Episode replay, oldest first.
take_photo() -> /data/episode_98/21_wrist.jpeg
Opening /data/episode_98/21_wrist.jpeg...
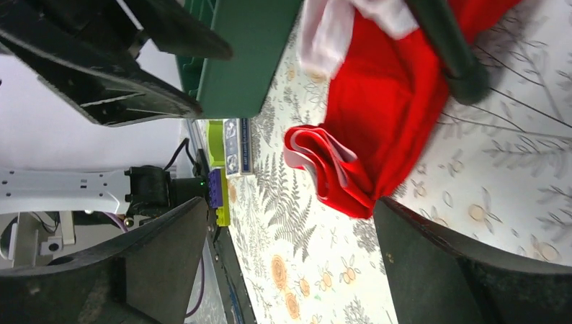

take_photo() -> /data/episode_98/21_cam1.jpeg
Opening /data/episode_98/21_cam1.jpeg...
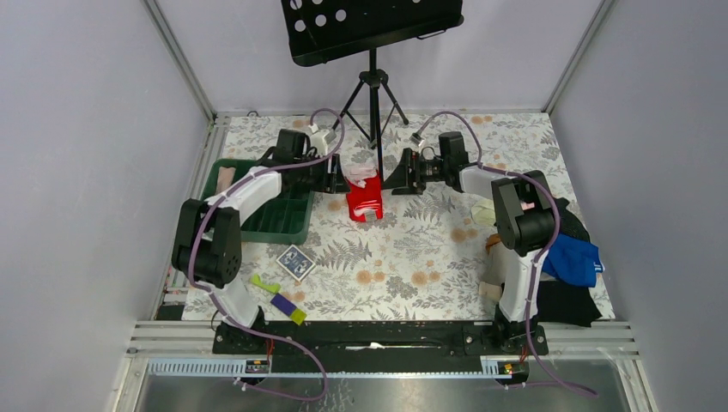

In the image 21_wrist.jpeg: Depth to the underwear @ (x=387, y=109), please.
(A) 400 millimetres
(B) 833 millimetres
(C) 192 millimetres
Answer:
(C) 192 millimetres
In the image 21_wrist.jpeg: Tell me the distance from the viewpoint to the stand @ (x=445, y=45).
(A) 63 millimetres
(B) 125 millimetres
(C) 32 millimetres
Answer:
(B) 125 millimetres
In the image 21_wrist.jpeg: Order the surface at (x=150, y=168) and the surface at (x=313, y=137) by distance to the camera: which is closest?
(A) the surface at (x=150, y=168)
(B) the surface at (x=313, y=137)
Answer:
(B) the surface at (x=313, y=137)
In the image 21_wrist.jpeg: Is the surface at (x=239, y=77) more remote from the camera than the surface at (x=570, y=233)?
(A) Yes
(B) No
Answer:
(A) Yes
